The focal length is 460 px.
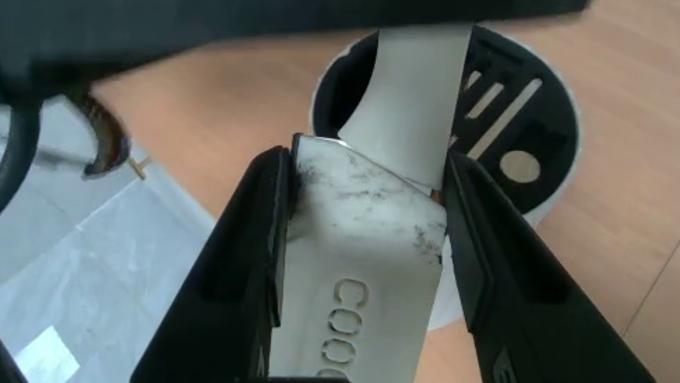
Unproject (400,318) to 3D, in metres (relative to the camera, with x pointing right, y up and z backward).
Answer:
(0.017, -0.036, -0.132)

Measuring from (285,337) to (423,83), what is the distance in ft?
0.264

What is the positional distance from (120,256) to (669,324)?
1.332 meters

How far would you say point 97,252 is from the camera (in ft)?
4.456

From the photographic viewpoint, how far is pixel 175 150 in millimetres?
476

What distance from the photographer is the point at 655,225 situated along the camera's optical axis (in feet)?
1.349

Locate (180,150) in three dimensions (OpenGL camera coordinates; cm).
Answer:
(-16.8, 4.4, -47.6)

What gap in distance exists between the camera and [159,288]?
1276 mm

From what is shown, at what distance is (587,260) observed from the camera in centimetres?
39.6

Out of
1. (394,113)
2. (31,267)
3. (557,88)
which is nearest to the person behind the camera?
(394,113)

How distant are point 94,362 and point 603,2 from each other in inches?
55.03

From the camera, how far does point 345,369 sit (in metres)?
0.133

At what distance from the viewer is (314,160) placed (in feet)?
0.430

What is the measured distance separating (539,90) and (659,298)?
0.236 m

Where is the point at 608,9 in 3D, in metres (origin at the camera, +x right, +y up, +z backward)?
(0.331, 0.226, -0.556)

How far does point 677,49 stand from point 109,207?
144.3cm

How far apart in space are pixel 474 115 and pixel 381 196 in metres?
0.160

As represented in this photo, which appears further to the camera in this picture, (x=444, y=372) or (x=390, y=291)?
(x=444, y=372)

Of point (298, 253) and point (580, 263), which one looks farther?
point (580, 263)

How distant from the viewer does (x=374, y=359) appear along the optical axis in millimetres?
133

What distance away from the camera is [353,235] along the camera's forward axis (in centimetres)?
12.7

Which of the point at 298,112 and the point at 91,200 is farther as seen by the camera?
the point at 91,200

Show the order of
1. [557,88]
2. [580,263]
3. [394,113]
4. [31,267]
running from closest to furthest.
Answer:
[394,113]
[557,88]
[580,263]
[31,267]
